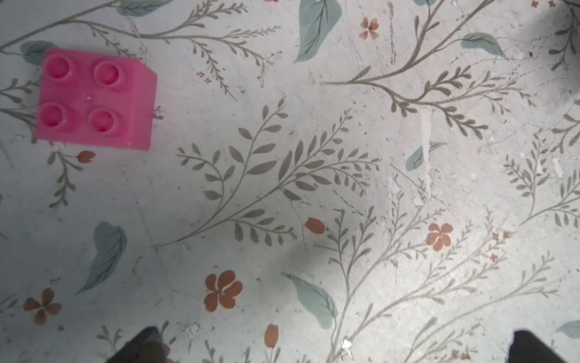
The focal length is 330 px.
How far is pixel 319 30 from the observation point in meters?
0.155

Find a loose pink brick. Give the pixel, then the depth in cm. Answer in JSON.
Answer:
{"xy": [95, 97], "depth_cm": 13.6}

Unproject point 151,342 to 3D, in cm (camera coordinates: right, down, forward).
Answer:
(-3.4, 3.8, 9.6)

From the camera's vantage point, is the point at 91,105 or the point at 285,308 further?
the point at 285,308

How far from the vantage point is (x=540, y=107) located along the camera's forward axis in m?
0.158

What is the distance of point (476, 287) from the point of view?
6.26 inches

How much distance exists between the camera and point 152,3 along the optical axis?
0.154 meters

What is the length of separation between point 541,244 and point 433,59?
10.8 cm

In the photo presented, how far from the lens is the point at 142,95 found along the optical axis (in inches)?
5.55

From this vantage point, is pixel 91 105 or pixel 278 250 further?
pixel 278 250

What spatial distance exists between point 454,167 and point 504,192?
3.1cm

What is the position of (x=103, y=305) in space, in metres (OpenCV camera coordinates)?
(-0.074, 0.047, 0.156)

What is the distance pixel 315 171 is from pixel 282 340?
0.239 feet

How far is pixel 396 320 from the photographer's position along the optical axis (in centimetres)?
15.8

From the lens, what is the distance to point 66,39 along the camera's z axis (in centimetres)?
15.4

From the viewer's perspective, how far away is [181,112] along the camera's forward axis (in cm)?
15.5

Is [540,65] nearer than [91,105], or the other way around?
[91,105]

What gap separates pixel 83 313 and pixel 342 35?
158mm
